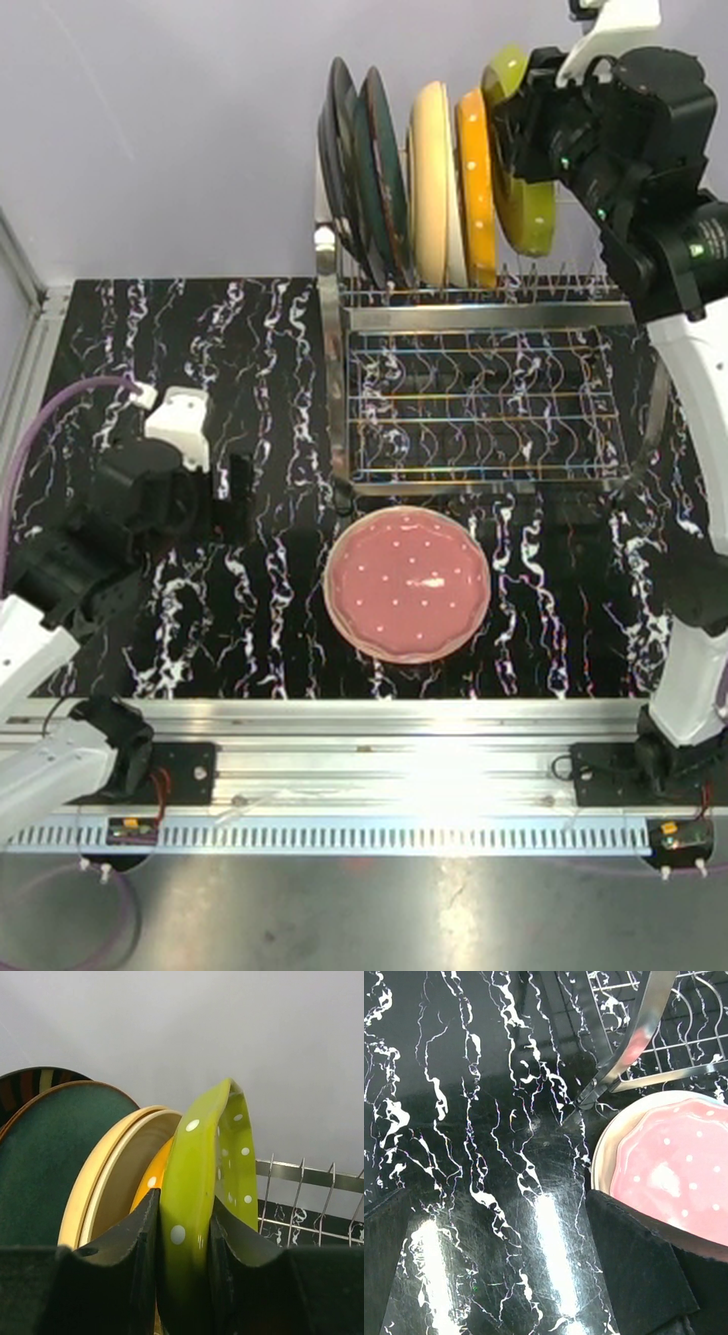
Input: gripper pushed 20 centimeters where it points... still short of the pink plate near (681,1180)? (Y/N)
Output: N.
Input: Could you tell me how far to the left or right the pink plate near (681,1180) is from the fingers in cm?
Output: right: 19.5
